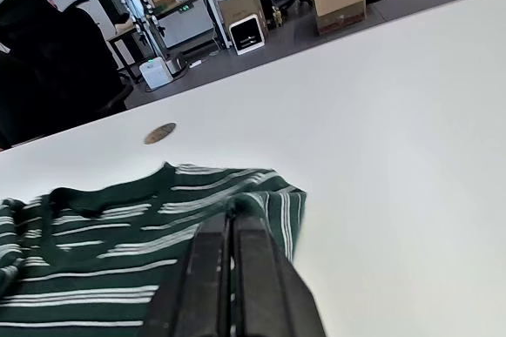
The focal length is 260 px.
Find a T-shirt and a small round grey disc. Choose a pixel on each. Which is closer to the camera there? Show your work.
T-shirt: at (70, 266), depth ≈ 20.9 cm
Small round grey disc: at (161, 132), depth ≈ 37.2 cm
Comparison: 20.9 < 37.2
Closer to the camera: T-shirt
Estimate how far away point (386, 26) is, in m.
0.327
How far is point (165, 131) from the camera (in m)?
0.368
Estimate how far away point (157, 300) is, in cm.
6.1
